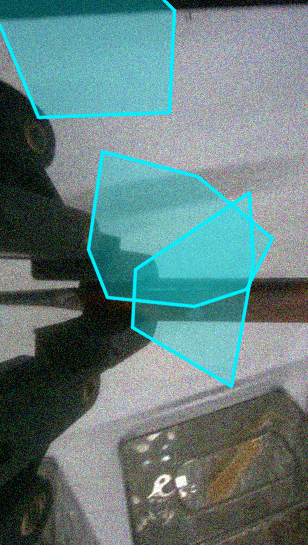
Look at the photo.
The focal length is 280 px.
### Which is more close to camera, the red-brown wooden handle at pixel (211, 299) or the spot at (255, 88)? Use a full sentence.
Between the red-brown wooden handle at pixel (211, 299) and the spot at (255, 88), the one that comes first in depth is the red-brown wooden handle at pixel (211, 299).

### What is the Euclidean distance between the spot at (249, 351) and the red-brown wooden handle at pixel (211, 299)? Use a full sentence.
The red-brown wooden handle at pixel (211, 299) lies at a distance from the spot at (249, 351) of about 0.151m.

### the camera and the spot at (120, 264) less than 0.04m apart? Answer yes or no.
No.

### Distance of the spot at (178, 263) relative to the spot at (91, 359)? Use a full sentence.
The distance from the spot at (91, 359) to the spot at (178, 263) is 0.100m.

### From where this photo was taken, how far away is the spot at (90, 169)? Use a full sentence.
From the lens, the spot at (90, 169) is about 0.127m away.

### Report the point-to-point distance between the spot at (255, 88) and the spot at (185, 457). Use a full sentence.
The vector from the spot at (255, 88) to the spot at (185, 457) has a length of 0.230m.

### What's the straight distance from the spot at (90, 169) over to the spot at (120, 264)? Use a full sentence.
The distance of the spot at (90, 169) from the spot at (120, 264) is about 0.070m.

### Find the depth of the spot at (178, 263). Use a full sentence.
Along the camera's viewing axis, the spot at (178, 263) is 0.161m out.

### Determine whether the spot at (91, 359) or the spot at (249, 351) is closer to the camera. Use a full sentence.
When the spot at (91, 359) and the spot at (249, 351) are compared by distance to the camera, the closer is the spot at (91, 359).

